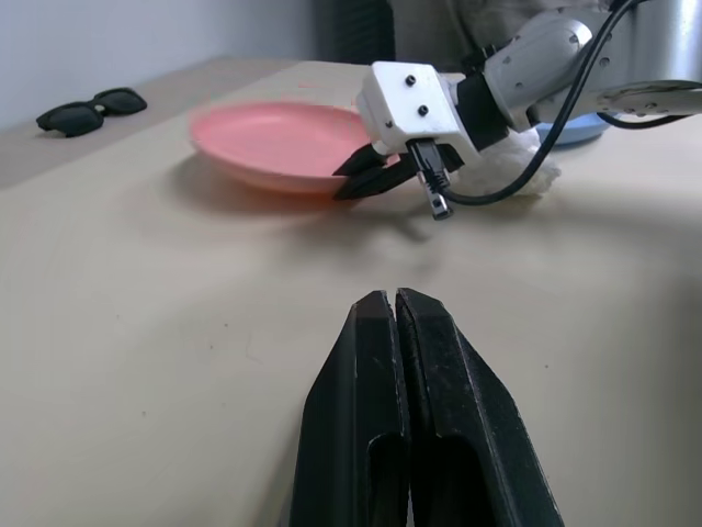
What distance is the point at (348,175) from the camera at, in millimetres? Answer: 322 mm
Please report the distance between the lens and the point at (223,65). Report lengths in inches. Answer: 31.7 in
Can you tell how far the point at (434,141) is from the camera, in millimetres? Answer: 253 mm
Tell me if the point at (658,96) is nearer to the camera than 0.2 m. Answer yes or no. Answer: no
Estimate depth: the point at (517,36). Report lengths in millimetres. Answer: 266 mm
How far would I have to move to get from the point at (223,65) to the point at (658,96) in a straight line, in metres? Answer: 0.753 m
